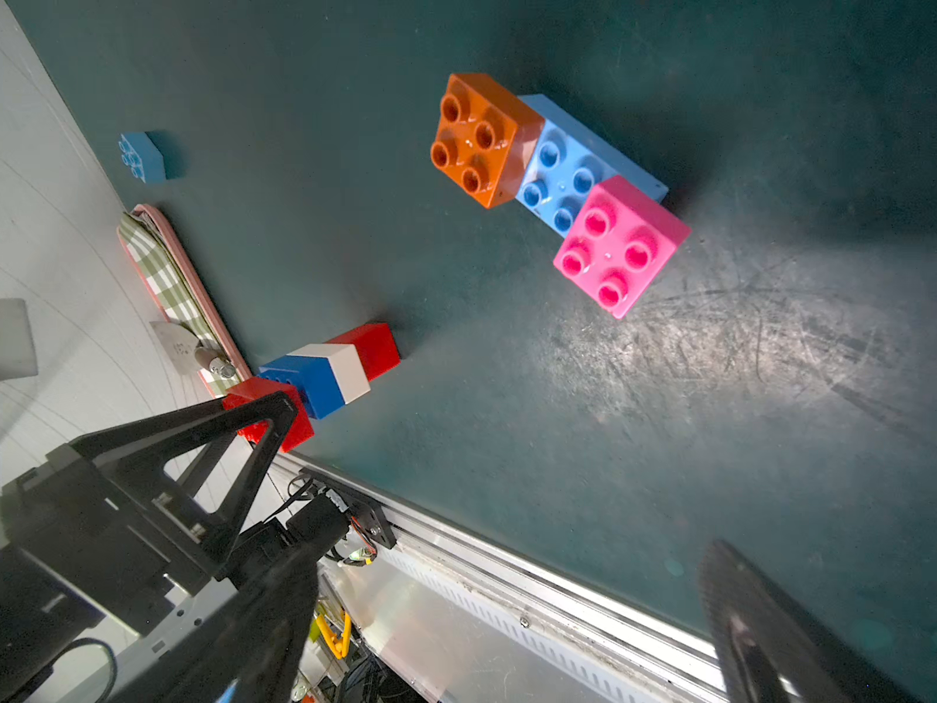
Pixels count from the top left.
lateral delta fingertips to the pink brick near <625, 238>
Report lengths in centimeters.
Right by 4.1 centimeters.
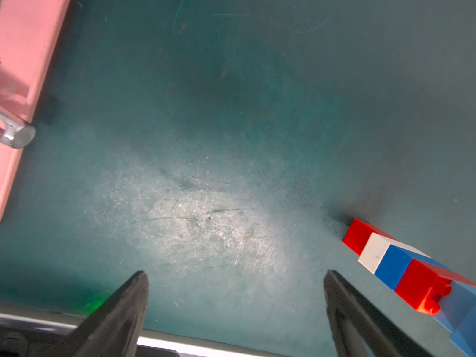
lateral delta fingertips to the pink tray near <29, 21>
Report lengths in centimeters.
Left by 13.4 centimeters.
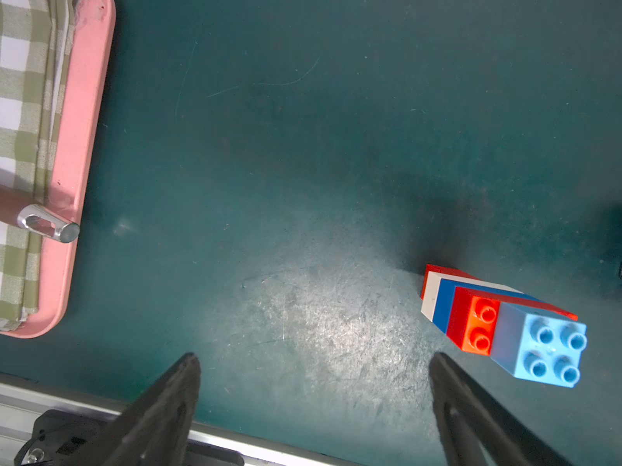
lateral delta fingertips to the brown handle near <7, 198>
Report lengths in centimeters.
Left by 25.0 centimeters.
